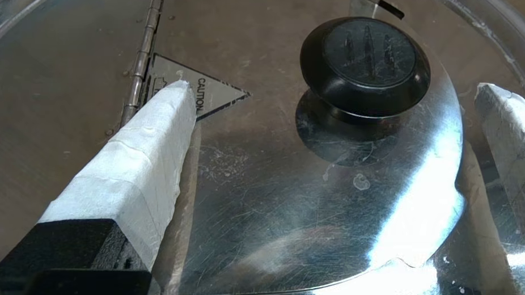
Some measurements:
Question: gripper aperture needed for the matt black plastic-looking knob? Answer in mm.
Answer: 45 millimeters

